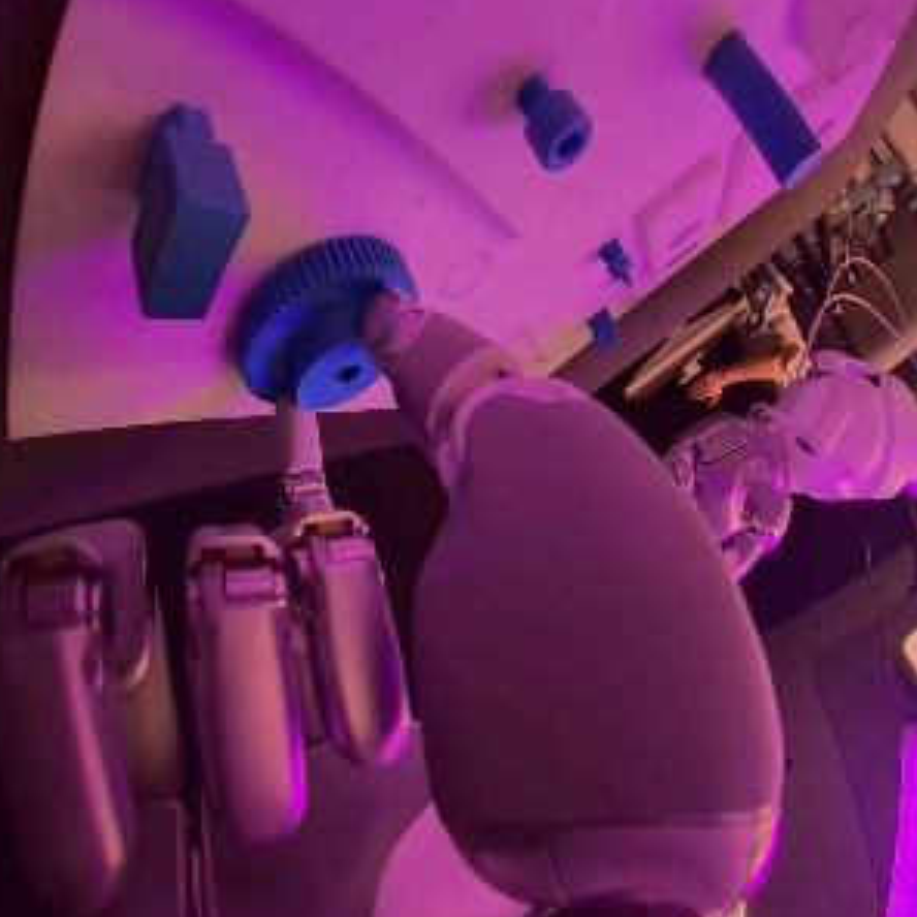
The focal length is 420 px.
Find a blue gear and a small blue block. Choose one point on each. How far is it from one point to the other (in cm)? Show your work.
Blue gear: pixel (298, 333), depth: about 12.0 cm
Small blue block: pixel (193, 209), depth: about 5.1 cm
Offset across the image: about 0.5 cm
Depth offset = 12.0 - 5.1 = 6.9 cm
Distance = sqrt(offset across the image^2 + depth offset^2) = sqrt(0.5^2 + 6.9^2) = 6.9 cm
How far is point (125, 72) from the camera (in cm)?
4.6
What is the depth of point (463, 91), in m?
0.07
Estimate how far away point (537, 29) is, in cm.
6.4
